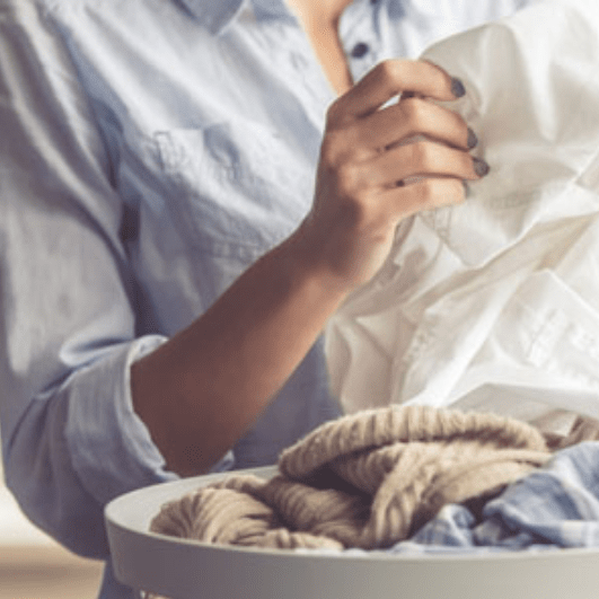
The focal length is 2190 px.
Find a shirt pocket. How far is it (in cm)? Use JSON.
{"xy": [232, 186], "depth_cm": 181.0}
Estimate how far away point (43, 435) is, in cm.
172.2
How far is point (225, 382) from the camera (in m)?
1.628
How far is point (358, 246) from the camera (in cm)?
148.1
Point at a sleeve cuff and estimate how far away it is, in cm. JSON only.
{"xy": [115, 428], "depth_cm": 163.5}
